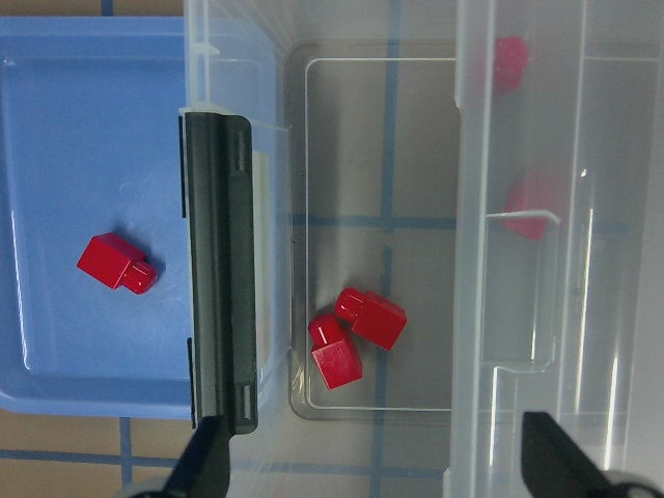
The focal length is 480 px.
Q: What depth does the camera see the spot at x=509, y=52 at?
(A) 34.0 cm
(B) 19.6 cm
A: (A) 34.0 cm
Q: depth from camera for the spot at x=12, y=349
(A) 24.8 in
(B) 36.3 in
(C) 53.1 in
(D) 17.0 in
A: (D) 17.0 in
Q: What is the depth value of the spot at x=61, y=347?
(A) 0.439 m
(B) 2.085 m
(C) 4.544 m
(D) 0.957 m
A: (A) 0.439 m
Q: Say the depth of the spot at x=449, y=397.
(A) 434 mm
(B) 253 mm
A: (A) 434 mm
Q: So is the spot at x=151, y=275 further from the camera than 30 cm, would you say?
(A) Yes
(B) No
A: (A) Yes
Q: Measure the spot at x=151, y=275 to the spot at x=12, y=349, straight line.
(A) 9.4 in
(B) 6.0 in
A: (B) 6.0 in
